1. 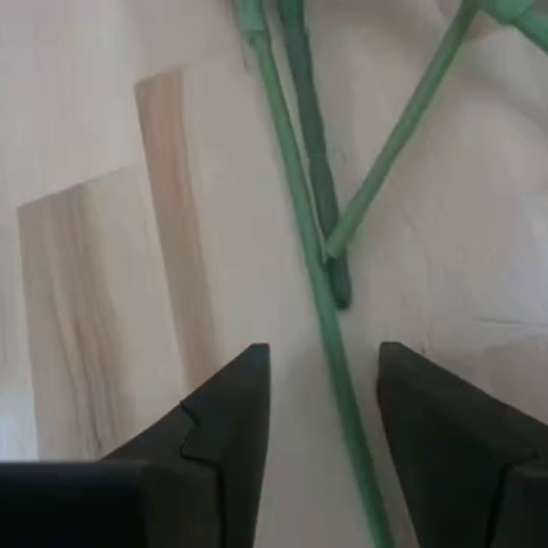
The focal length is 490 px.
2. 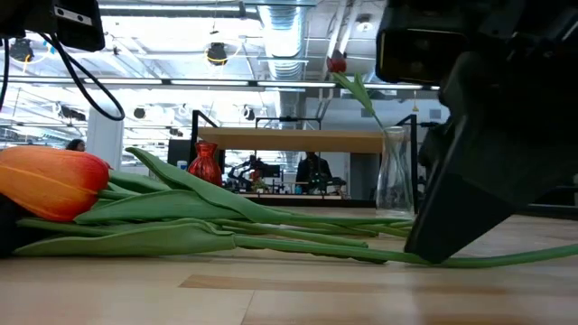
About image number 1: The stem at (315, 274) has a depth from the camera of 11cm.
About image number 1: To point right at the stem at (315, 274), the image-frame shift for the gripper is up.
